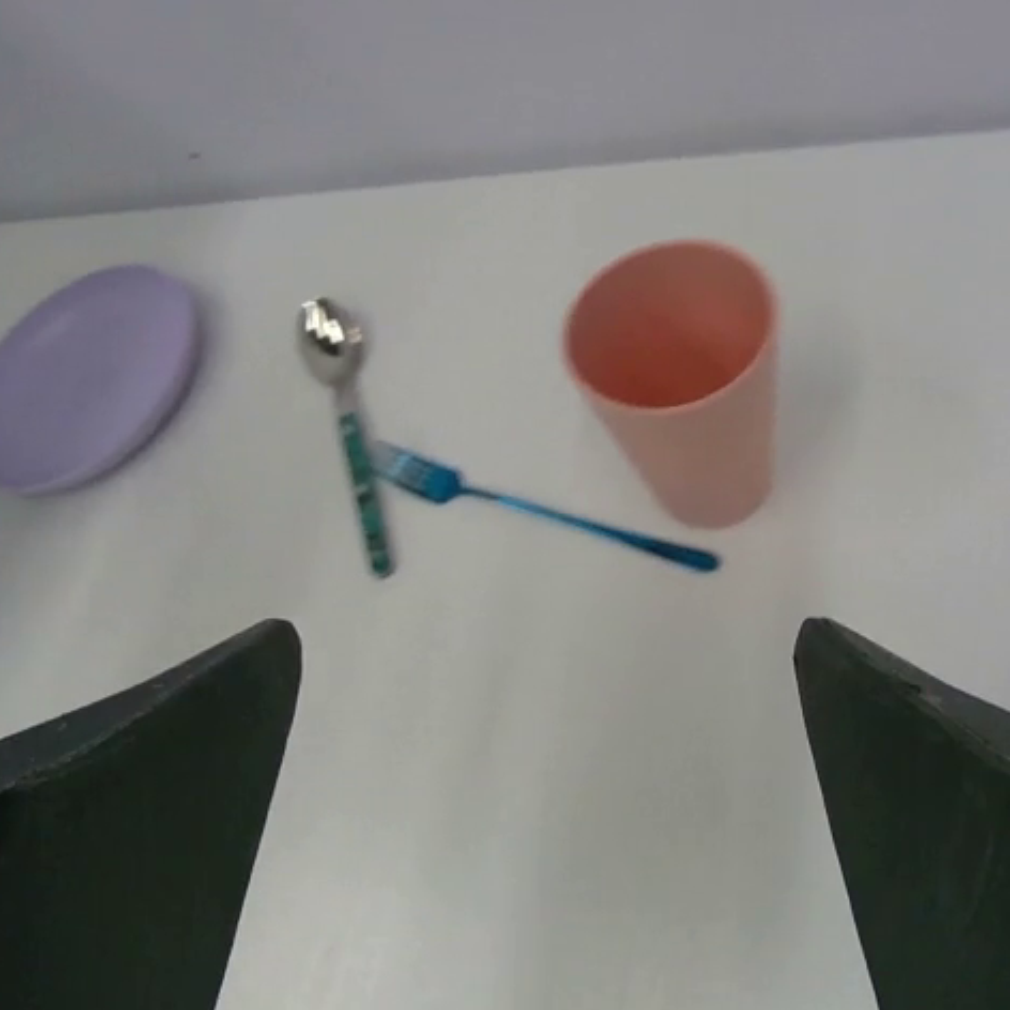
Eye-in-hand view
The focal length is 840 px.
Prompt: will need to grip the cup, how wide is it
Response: About 3.0 inches.

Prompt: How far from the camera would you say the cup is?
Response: About 14.7 inches.

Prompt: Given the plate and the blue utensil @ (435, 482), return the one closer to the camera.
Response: The blue utensil.

